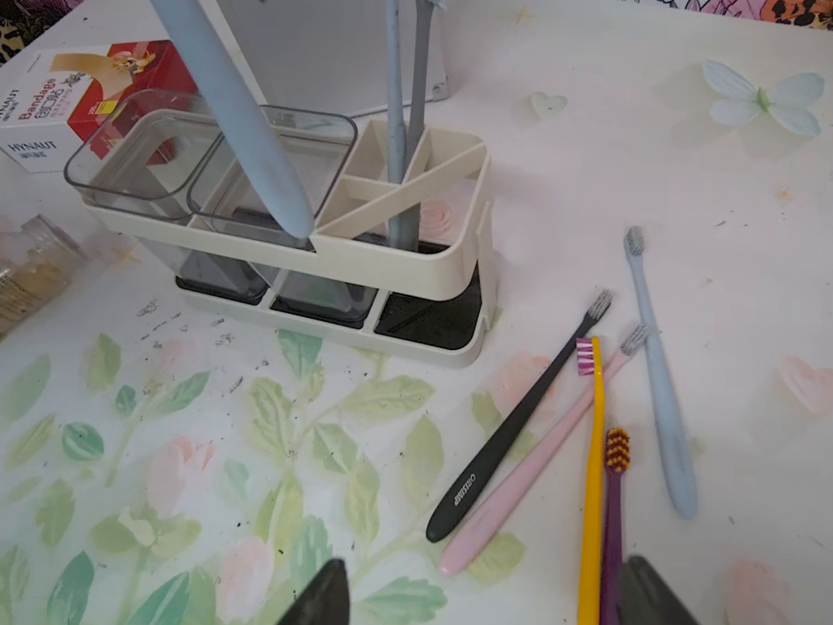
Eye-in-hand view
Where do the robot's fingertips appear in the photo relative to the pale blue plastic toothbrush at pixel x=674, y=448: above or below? below
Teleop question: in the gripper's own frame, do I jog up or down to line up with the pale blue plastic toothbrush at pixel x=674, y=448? down
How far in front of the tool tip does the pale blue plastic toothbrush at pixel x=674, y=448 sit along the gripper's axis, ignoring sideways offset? 144 millimeters
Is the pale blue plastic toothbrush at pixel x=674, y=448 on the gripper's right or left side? right
